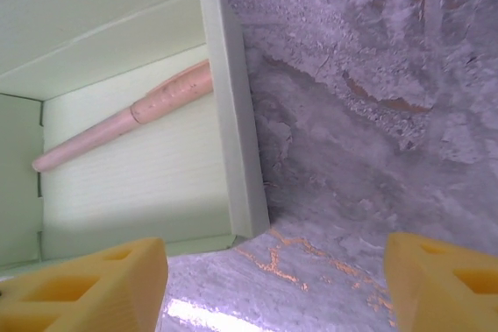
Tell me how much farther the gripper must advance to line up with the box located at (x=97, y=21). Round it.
8 centimetres.
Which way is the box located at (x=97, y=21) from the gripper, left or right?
Left.
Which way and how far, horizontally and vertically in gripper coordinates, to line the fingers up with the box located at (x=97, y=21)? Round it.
7 centimetres left / 5 centimetres up.
